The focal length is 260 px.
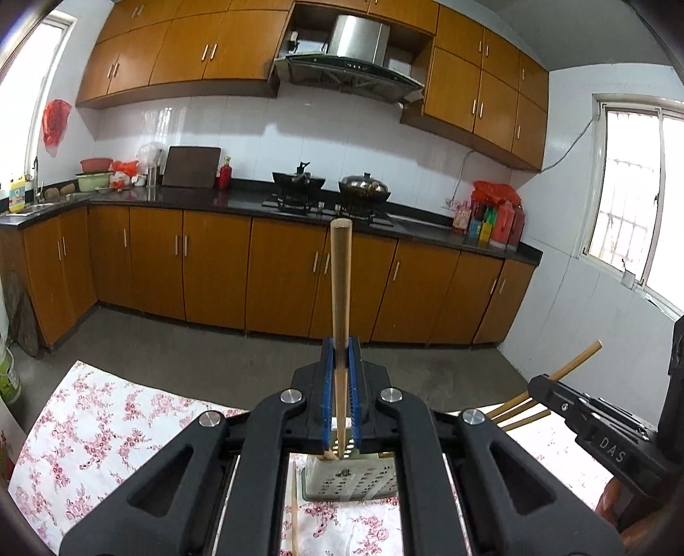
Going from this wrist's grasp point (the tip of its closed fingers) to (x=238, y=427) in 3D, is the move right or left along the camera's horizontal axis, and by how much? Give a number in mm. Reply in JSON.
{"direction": "left", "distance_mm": 32}

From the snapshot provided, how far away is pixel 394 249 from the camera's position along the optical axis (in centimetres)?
136.6

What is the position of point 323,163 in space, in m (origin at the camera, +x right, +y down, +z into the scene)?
(-0.118, -0.770, 1.651)

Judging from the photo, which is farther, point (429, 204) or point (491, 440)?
point (429, 204)

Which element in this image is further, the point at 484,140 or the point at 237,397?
the point at 484,140

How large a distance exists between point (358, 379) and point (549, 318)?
6.346 ft

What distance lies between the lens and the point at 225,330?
1.471m

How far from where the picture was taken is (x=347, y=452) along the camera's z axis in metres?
0.196

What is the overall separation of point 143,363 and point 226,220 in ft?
2.831

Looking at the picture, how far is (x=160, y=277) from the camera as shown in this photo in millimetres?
1228

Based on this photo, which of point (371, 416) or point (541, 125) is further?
point (541, 125)

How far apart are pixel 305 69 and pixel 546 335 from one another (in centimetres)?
226.5

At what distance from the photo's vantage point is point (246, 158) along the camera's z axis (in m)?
1.561

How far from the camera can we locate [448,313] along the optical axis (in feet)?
5.174

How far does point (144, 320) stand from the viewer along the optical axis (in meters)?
1.308

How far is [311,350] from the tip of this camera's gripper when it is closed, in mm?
1426

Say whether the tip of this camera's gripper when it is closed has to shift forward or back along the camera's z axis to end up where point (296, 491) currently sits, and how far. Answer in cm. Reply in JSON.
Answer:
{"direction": "forward", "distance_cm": 12.1}

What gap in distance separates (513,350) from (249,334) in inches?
74.92

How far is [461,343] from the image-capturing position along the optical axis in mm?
1715

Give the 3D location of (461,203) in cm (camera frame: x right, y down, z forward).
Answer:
(92.3, -57.7, 183.4)

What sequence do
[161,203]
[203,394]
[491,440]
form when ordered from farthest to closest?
[161,203]
[203,394]
[491,440]

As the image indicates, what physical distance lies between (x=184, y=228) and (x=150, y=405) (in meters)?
1.092

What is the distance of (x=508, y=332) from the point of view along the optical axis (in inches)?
69.20

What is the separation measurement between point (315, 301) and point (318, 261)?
22.6 cm

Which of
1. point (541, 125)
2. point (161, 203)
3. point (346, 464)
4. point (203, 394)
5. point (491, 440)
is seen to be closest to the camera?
point (491, 440)

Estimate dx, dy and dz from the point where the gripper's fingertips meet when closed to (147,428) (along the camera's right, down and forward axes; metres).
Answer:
(-0.280, 0.182, 0.127)

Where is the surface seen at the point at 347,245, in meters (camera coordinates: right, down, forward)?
(0.002, -0.011, 0.091)
